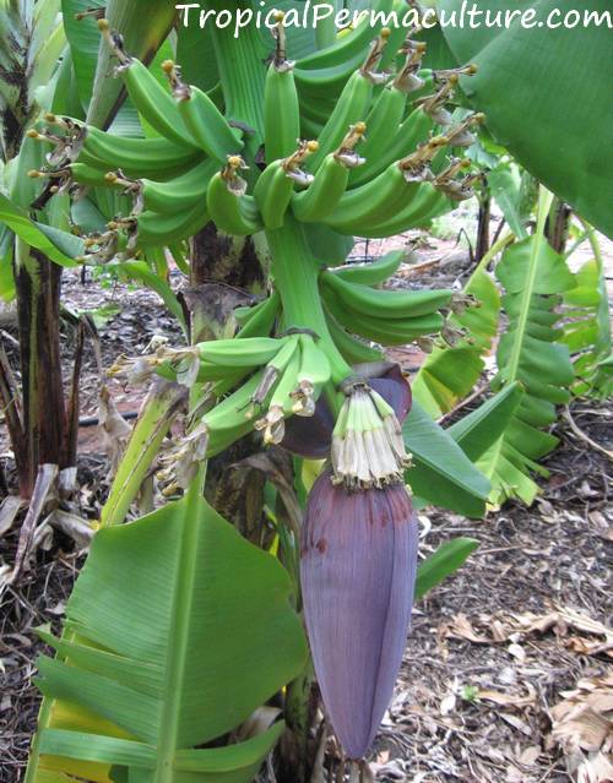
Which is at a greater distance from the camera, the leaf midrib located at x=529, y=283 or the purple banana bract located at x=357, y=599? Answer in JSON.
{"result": "leaf midrib"}

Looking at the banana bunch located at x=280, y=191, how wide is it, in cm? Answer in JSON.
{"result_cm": 45.3}

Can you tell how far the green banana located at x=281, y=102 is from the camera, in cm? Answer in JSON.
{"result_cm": 100.7}

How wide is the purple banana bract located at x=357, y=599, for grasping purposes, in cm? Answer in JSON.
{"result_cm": 10.0}

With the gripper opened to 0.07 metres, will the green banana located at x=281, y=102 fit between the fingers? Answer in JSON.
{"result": true}

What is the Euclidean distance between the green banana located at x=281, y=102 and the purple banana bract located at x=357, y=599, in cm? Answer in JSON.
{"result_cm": 48.0}

